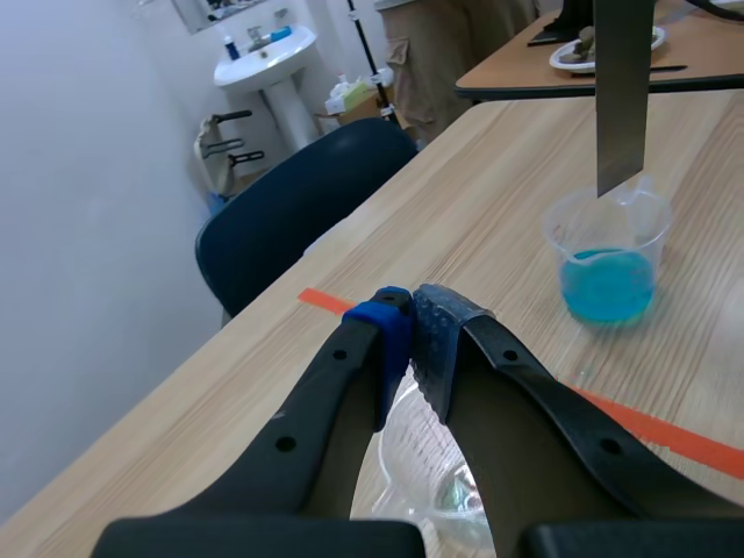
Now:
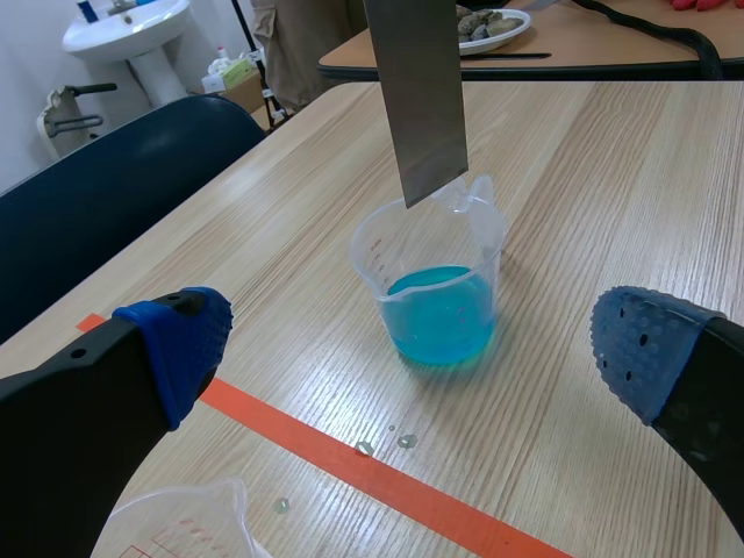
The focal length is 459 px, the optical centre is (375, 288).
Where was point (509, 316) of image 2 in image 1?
[664, 287]
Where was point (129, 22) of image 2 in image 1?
[265, 57]
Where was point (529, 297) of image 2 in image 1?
[681, 272]
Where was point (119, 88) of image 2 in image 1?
[253, 114]
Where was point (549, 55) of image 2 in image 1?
[685, 67]
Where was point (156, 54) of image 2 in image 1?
[285, 82]
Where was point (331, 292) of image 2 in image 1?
[505, 270]
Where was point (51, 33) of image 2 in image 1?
[202, 70]
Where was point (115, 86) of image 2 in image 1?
[250, 112]
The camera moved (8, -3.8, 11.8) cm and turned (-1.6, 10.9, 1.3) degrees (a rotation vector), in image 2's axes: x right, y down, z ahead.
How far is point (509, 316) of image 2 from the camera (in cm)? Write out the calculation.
Same point in image 1: (664, 287)
Lens distortion: small
Without the rotation = (664, 287) rotated by (1.6, -10.9, -1.3) degrees = (554, 270)
Disparity in y = 270 − 316 = -46 px
Pixels from centre = 270 − 288 = -18 px
Depth = (focal length × move down − pixels from centre × move ahead) ÷ disparity = (459 × (-3.8) − (-18) × 11.8) ÷ (-46) = (-1744.2 − (-212.4)) ÷ (-46) = -1531.8 ÷ (-46) = 33.3 cm
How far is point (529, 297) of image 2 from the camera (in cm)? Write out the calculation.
Same point in image 1: (681, 272)
Lens distortion: small
Without the rotation = (681, 272) rotated by (1.6, -10.9, -1.3) degrees = (568, 256)
Disparity in y = 256 − 297 = -41 px
Pixels from centre = 256 − 288 = -32 px
Depth = (focal length × move down − pixels from centre × move ahead) ÷ disparity = (459 × (-3.8) − (-32) × 11.8) ÷ (-41) = (-1744.2 − (-377.6)) ÷ (-41) = -1366.6 ÷ (-41) = 33.3 cm
